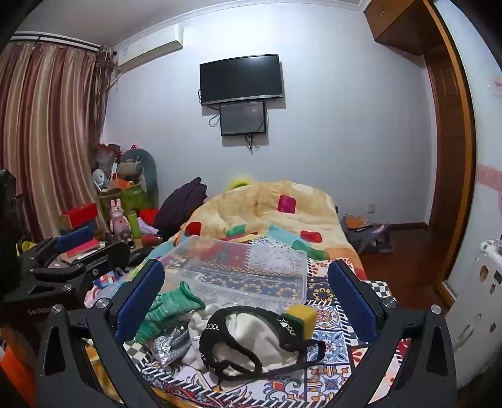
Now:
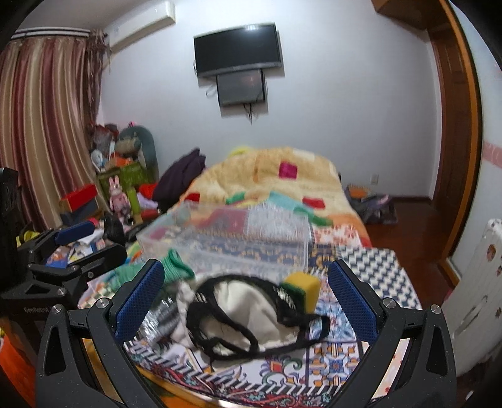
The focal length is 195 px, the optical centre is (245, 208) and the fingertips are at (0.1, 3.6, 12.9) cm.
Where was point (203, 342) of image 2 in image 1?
[215, 364]
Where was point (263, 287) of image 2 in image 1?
[267, 317]
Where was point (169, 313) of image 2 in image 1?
[181, 339]
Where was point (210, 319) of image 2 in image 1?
[221, 345]
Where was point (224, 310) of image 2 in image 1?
[234, 337]
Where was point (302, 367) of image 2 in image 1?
[301, 386]
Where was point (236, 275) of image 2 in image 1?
[242, 306]
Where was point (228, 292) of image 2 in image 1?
[237, 322]
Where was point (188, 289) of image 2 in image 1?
[200, 319]
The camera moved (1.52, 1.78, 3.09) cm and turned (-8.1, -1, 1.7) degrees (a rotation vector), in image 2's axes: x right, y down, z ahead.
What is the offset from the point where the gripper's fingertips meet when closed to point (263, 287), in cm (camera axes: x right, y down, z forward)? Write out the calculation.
Match in image 1: (267, 317)
Lens distortion: too large to triangulate
Depth ≈ 19.4 cm
Right of the camera ≈ 1.9 cm
Down from the camera ≈ 8.3 cm
Offset = (right, down, depth) − fingertips = (1.9, 8.3, 19.4) − (0.1, 3.6, 12.9) = (1.8, 4.7, 6.5) cm
Is that point where the fingertips would close? no
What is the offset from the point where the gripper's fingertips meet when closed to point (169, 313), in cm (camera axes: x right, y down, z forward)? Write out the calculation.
Match in image 1: (181, 339)
Lens distortion: large, but it has little effect on this depth
Corrected for the turn = (181, 339) rotated by (8.1, 1, -1.7) degrees = (193, 303)
Parallax in x = 193 − 169 = 24 px
Pixels from centre = 193 − 245 = -52 px
Depth = (focal length × move right − pixels from centre × move ahead) / parallax = (195 × 1.52 − (-52) × 3.09) / 24 = (296.4 − (-160.68)) / 24 = 457.08 / 24 = 19.0 cm
Right of the camera ≈ -8.8 cm
Down from the camera ≈ 12.2 cm
Offset = (right, down, depth) − fingertips = (-8.8, 12.2, 19.0) − (0.1, 3.6, 12.9) = (-8.9, 8.6, 6.1) cm
Is that point where the fingertips would close? no
